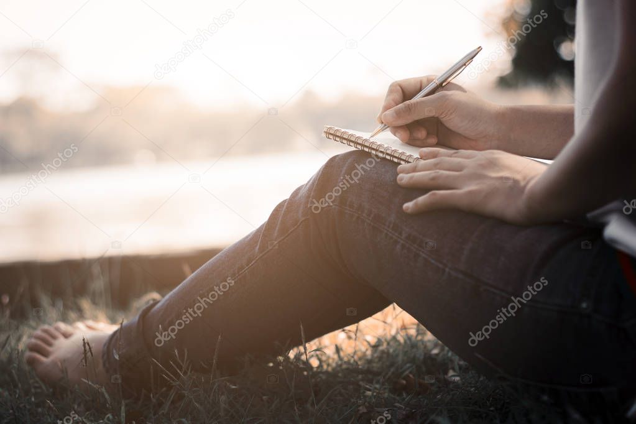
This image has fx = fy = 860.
The estimated distance from the spiral notebook at pixel (375, 144) to the pen at pixel (439, 81) is 143 mm.
The distance from the camera to the pen at pixel (439, 81) comes out to 862 mm.
Of the spiral notebook and pixel (621, 21), the more remote from the camera is the spiral notebook.
From where the picture was taken, pixel (447, 221) is about 693 mm away.
The distance from the camera to pixel (624, 81) is 611 mm.
Seen from the camera, pixel (462, 143) lies at a depth of 871 mm.
